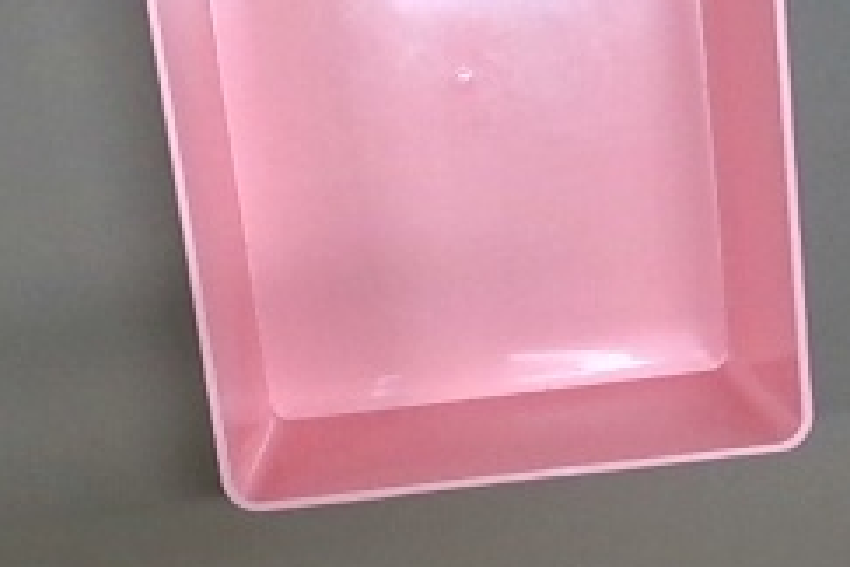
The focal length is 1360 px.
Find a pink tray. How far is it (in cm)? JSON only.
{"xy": [774, 54], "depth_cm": 51.8}
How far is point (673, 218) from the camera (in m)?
0.626
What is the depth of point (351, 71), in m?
0.620
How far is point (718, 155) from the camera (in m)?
0.611
